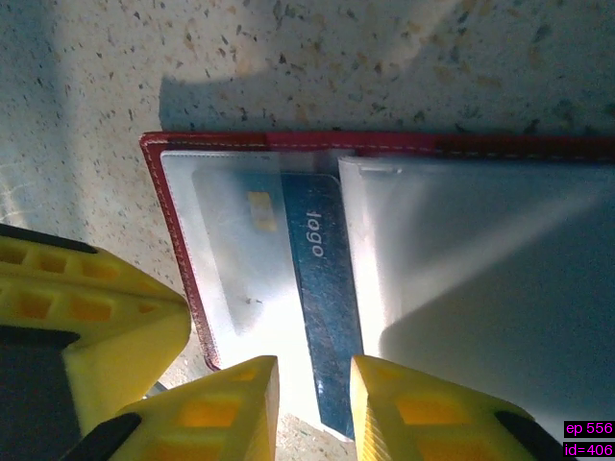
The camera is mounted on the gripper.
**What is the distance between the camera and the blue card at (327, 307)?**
106 mm

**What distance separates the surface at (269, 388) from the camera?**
76 mm

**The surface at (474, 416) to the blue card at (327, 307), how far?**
50 mm

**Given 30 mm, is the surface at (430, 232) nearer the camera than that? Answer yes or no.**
No

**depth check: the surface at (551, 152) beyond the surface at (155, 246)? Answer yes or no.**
No

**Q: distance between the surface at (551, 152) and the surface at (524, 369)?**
44 mm

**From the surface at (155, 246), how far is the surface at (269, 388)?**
113 mm

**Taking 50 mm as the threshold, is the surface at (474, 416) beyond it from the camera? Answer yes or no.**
Yes

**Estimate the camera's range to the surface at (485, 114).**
65 mm

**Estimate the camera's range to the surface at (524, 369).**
76 mm

